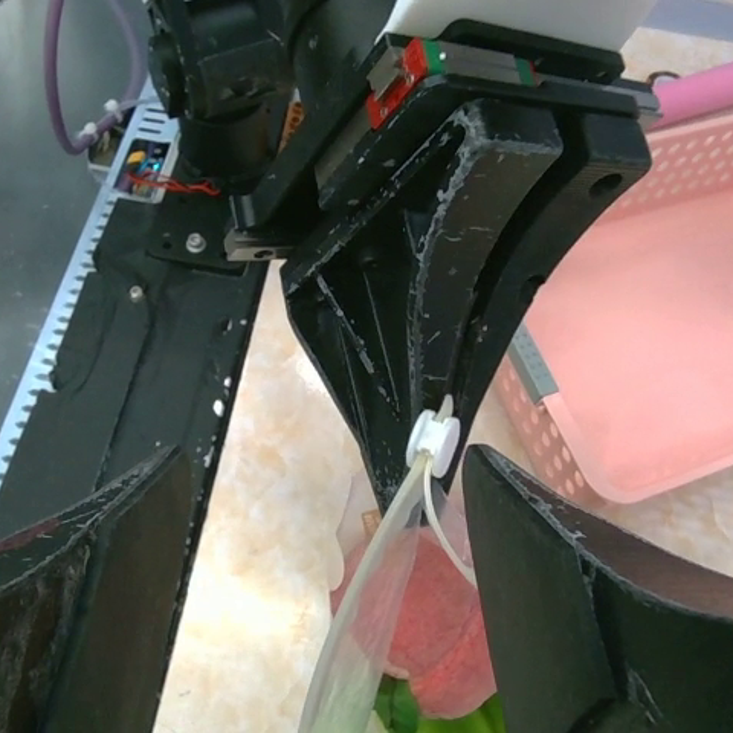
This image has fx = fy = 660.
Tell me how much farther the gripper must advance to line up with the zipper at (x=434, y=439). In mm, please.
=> 14 millimetres
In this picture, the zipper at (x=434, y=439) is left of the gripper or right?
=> Right
